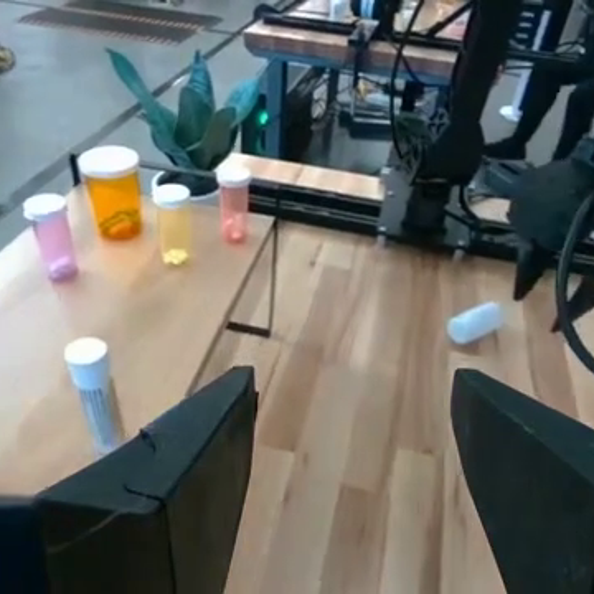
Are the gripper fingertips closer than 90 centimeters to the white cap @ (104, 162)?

Yes

